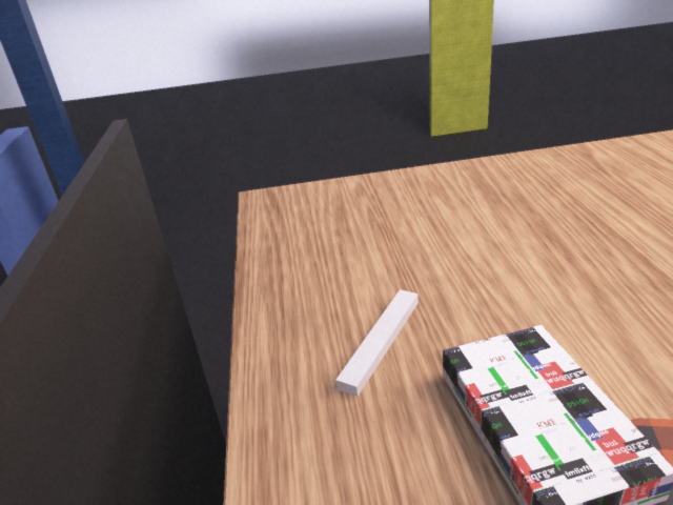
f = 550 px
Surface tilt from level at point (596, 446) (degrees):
0
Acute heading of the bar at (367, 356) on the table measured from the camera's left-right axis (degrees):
61
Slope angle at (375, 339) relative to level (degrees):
0
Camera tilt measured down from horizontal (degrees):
32
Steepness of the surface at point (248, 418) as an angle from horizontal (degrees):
0
